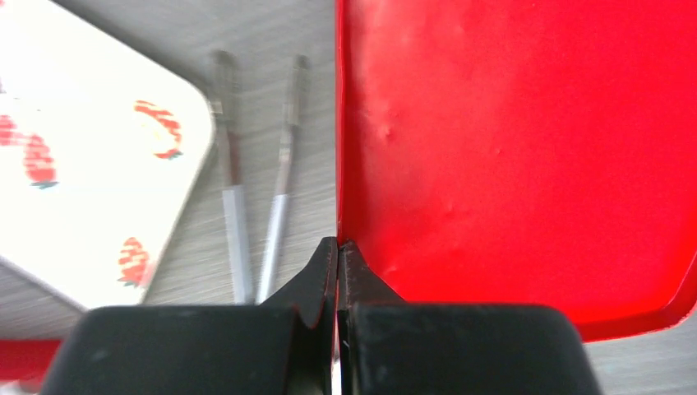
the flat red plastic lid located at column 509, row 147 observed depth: 15 centimetres
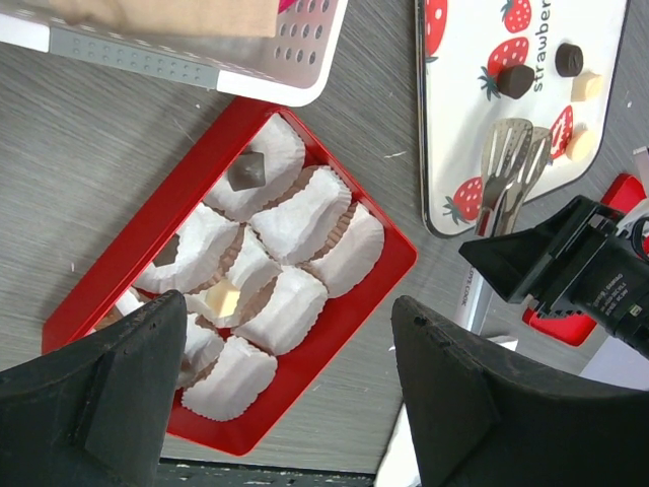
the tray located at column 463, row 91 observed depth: 42 centimetres
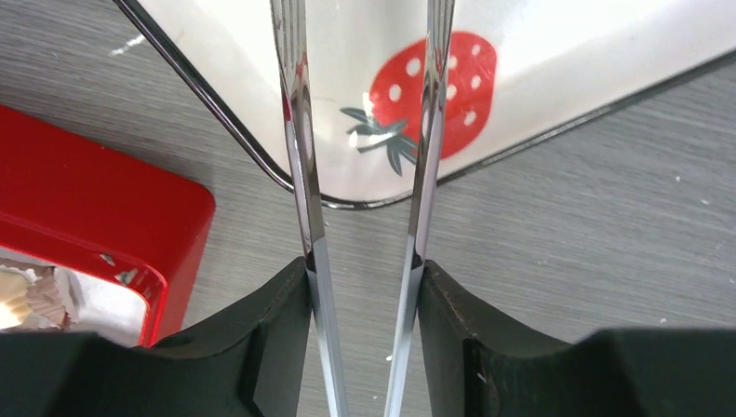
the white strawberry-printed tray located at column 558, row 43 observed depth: 14 centimetres
